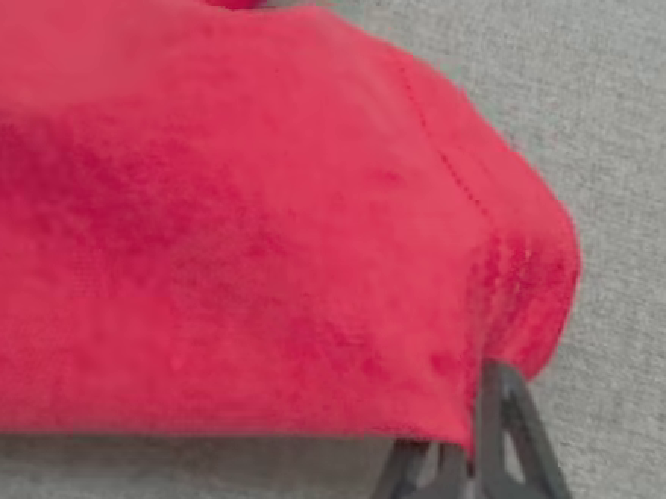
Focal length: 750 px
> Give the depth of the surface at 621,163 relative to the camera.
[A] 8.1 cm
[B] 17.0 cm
[B] 17.0 cm
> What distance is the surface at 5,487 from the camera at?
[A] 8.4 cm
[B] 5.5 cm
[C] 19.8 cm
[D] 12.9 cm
[D] 12.9 cm
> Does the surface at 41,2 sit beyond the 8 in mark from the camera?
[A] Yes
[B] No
[B] No
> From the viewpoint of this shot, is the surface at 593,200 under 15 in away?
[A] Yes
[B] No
[A] Yes
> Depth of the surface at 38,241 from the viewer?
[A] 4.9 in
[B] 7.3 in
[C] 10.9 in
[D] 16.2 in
[A] 4.9 in
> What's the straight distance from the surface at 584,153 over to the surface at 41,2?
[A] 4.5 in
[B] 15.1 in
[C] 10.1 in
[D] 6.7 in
[A] 4.5 in
